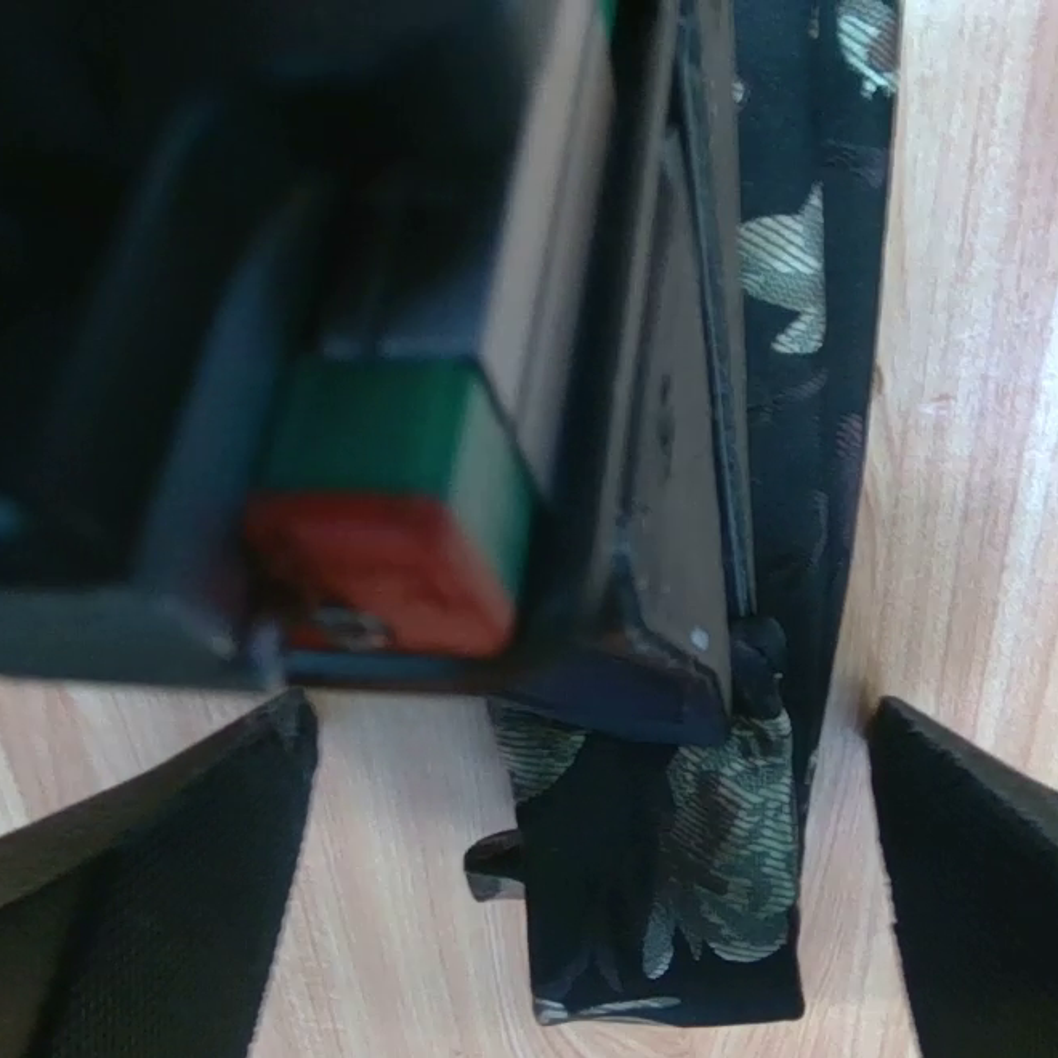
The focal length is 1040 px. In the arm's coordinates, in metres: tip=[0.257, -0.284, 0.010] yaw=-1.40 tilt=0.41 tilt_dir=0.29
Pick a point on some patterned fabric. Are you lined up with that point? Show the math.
Patterned fabric: at (648, 855)
Going straight down, the gripper lands at: (589, 720)
Error right in the image ≈ 0.009 m
Error up in the image ≈ 0.005 m (measured in the arm's xy plane; from this camera angle, the point appears below the landing spot)
Image right, in the arm's axes = (cos(yaw), sin(yaw)) = (cos(-1.40), sin(-1.40)) = (0.170, -0.985)
Image up, in the arm's axes = (-sin(yaw), cos(yaw)) = (0.985, 0.170)
Move = error right × image right + error up × image up = 0.009 × (0.170, -0.985) + 0.005 × (0.985, 0.170) = (0.006, -0.008) m
Target = tip + move = (0.257, -0.284) + (0.006, -0.008) = (0.263, -0.292) m
Distance to move = √(0.006² + (-0.008)²) = 0.010 m
Lined up (within 0.02 m)? 0.010 < 0.02, so yes
